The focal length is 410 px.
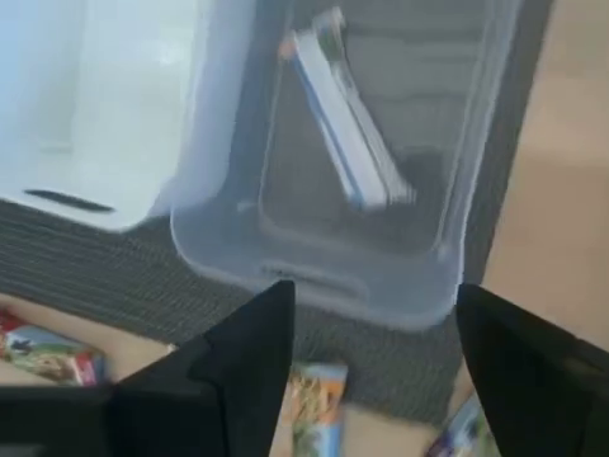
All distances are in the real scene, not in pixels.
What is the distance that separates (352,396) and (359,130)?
177 millimetres

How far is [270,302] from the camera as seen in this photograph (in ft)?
0.28

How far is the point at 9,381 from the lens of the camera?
375 millimetres

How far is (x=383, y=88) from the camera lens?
0.798 feet

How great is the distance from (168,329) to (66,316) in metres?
0.09

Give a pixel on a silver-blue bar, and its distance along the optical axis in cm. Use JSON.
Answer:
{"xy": [345, 127], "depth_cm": 22.9}

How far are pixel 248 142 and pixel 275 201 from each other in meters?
0.04

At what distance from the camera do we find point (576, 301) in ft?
0.74

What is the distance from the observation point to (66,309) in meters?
0.34

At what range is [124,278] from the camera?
1.057ft

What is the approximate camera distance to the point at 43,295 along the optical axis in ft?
1.15

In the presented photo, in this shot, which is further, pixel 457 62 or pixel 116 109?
pixel 116 109

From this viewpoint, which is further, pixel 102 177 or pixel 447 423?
pixel 102 177

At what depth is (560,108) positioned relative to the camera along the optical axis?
0.22 metres

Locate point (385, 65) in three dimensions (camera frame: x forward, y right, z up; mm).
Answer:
(241, 48, 97)

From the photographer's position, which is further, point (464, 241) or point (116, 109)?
point (116, 109)

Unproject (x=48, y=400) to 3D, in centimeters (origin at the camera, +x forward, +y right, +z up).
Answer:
(3.8, -2.2, -1.5)

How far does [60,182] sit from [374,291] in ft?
0.70
